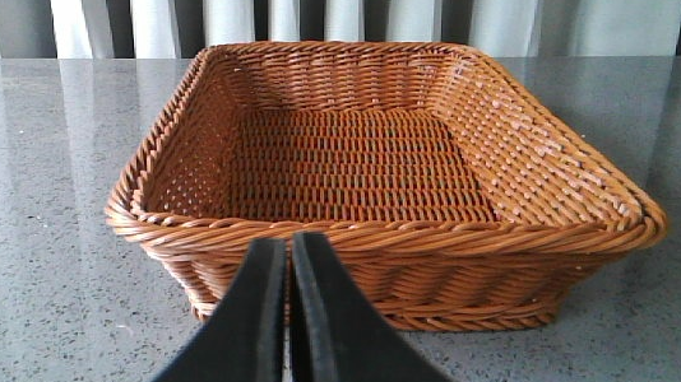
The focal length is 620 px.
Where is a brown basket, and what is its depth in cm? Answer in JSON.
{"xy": [462, 204], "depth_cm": 39.1}
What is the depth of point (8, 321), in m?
0.307
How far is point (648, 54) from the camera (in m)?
0.792
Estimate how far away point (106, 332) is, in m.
0.300
